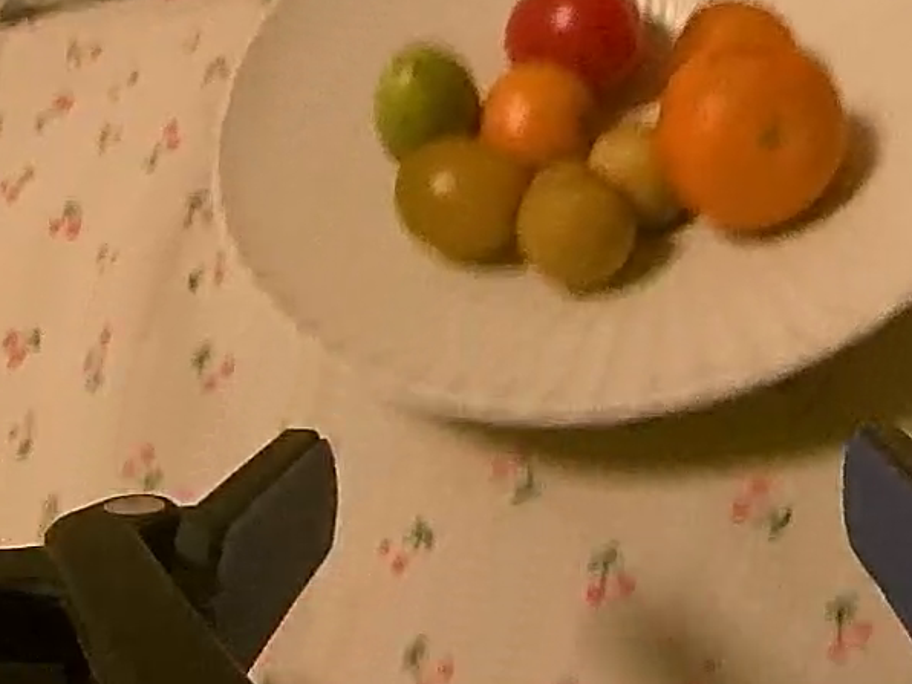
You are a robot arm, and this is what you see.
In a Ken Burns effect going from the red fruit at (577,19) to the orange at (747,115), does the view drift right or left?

right

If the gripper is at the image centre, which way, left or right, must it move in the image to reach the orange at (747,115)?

right

